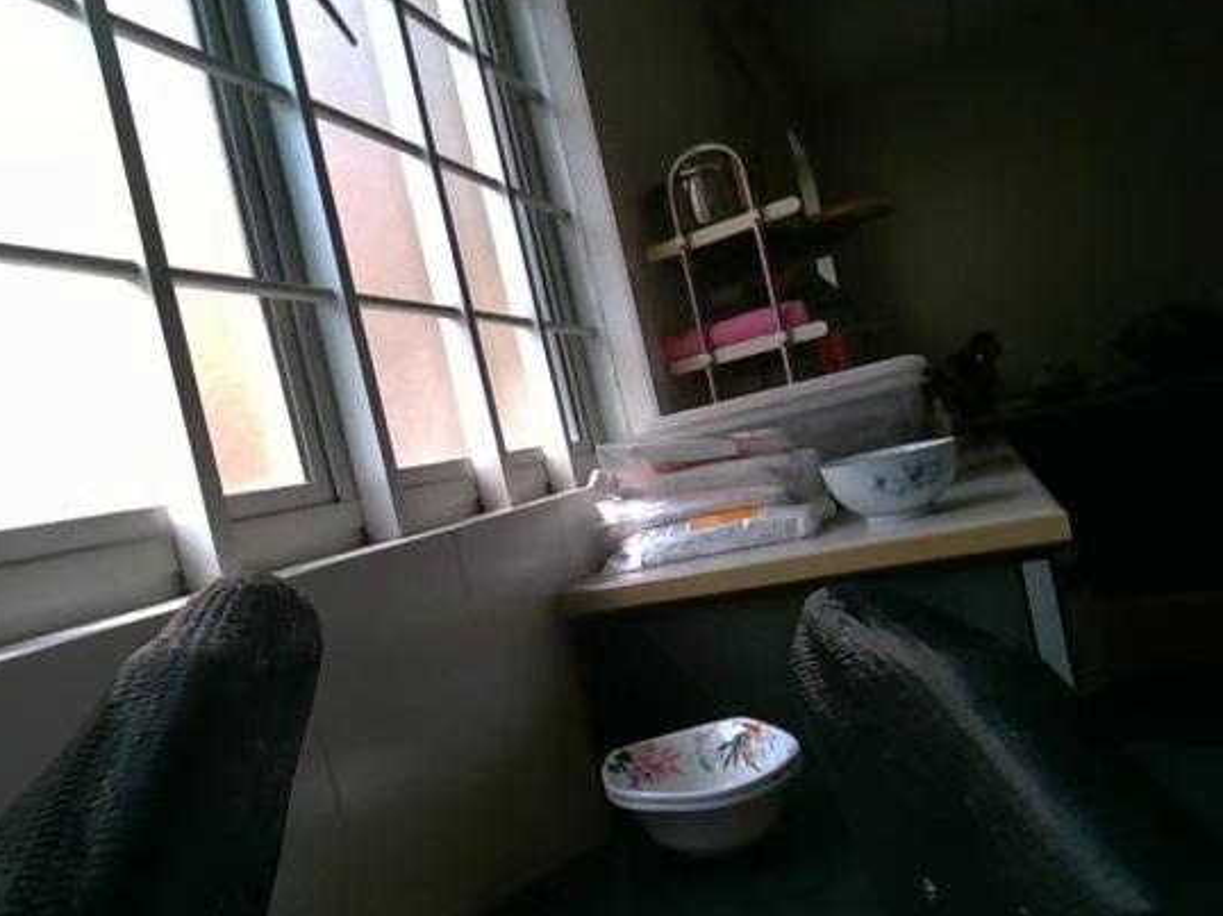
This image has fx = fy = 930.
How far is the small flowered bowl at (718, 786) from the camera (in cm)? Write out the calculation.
Real size ≈ 12.8 cm
Endpoints: (627, 812), (802, 763)
Apparent size = √((802 - 627)² + (812 - 763)²) = 182 px
Depth = focal length · real size / apparent size = 930 · 12.8 / 182 = 65.4 cm
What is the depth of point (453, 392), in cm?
94.8
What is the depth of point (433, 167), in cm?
94.9
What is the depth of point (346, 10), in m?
0.898
